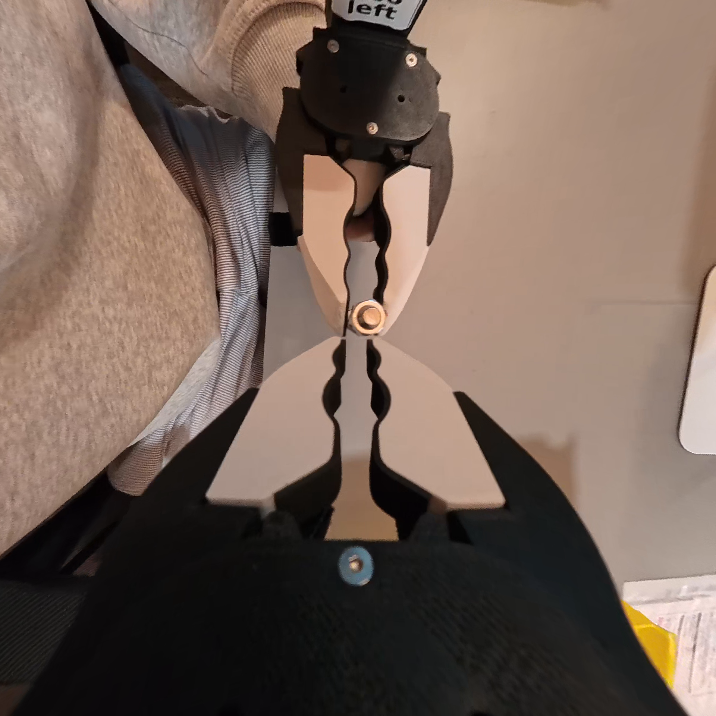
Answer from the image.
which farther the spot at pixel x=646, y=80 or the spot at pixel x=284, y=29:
The spot at pixel x=646, y=80
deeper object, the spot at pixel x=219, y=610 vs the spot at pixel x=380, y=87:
The spot at pixel x=380, y=87
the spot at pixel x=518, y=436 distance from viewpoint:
33.3 cm
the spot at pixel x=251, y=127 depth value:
33.6 cm
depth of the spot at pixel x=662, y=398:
35.0 cm
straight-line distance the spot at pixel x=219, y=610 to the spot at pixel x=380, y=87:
21.0 cm
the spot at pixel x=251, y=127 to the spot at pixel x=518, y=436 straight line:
45.6 cm
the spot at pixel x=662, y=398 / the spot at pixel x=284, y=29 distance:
50.1 cm
